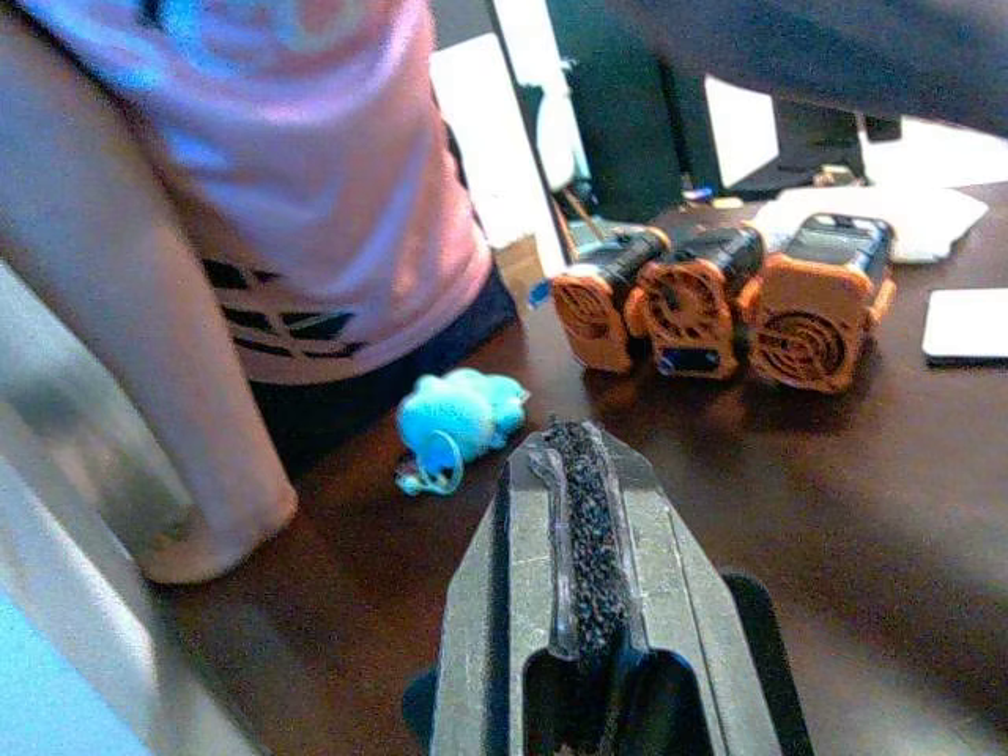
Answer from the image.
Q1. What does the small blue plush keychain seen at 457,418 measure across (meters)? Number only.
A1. 0.083

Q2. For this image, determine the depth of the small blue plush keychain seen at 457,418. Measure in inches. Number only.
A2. 17.9

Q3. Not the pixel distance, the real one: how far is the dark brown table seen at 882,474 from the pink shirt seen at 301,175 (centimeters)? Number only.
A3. 40.2

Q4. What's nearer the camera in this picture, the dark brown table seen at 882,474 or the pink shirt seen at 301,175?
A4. dark brown table

